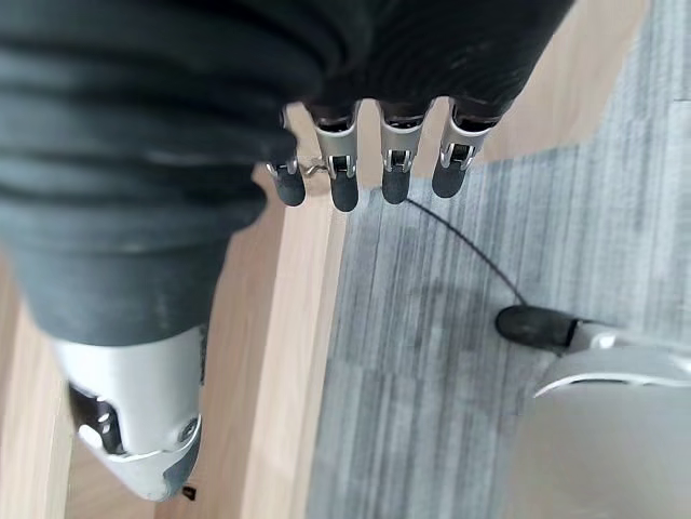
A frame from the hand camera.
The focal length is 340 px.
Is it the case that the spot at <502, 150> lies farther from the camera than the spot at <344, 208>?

Yes.

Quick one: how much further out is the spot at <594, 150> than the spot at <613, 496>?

39.1 cm.

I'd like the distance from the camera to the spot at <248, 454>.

67.5 cm.

